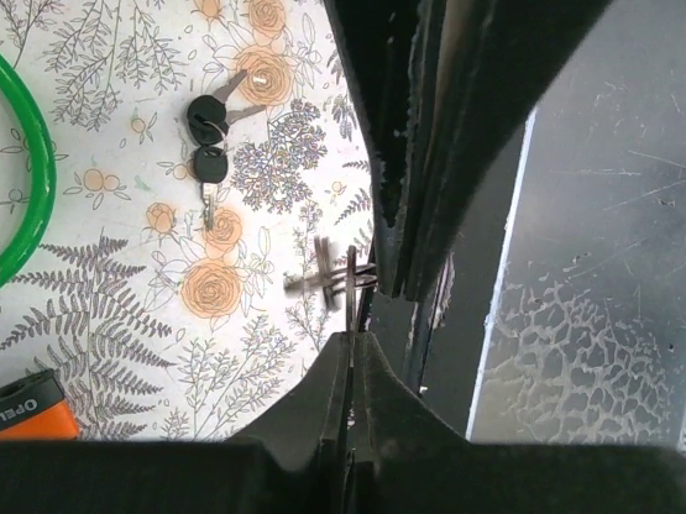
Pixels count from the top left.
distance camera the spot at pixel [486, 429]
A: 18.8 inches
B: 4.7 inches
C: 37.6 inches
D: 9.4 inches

A

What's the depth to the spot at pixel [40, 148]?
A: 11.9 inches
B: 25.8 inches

A

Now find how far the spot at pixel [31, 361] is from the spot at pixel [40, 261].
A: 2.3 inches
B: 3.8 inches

A

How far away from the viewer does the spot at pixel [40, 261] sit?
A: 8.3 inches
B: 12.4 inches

B

